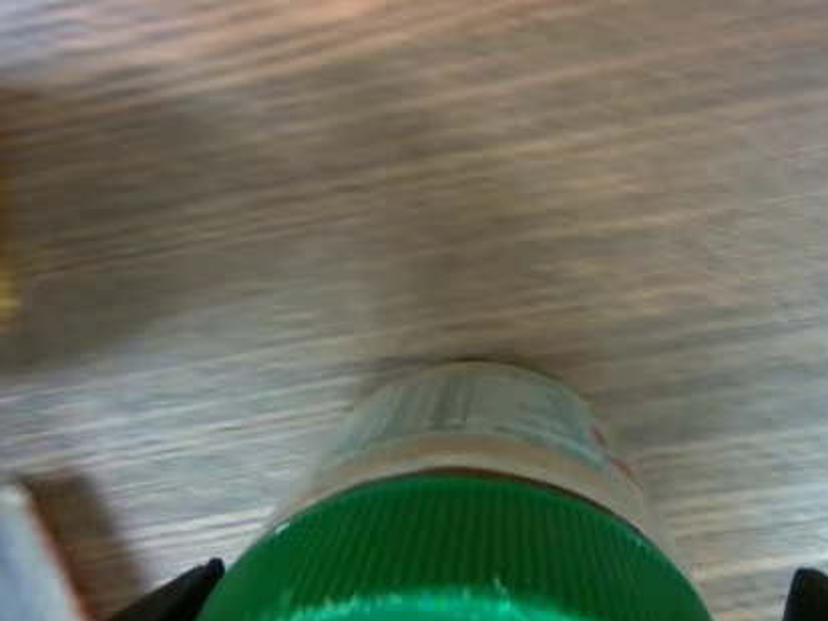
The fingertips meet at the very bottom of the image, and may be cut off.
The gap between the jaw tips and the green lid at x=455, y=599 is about 0.039 metres.
